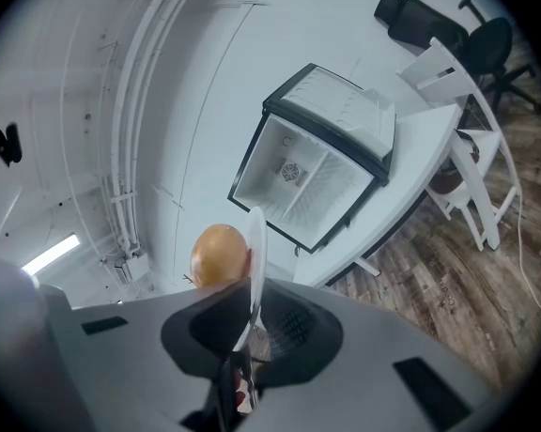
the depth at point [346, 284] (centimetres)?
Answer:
From the lens, point [346, 284] is about 127 centimetres away.
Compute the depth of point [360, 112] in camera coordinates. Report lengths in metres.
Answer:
Point [360, 112] lies at roughly 0.39 metres from the camera.
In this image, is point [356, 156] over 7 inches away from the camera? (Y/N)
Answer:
Y
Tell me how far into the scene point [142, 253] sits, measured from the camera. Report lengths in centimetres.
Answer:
The range from the camera to point [142, 253] is 237 centimetres.
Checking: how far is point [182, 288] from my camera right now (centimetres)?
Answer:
From where the picture was taken, point [182, 288] is about 281 centimetres away.
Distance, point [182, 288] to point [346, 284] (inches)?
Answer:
The vector from point [182, 288] to point [346, 284] has a length of 132 inches.
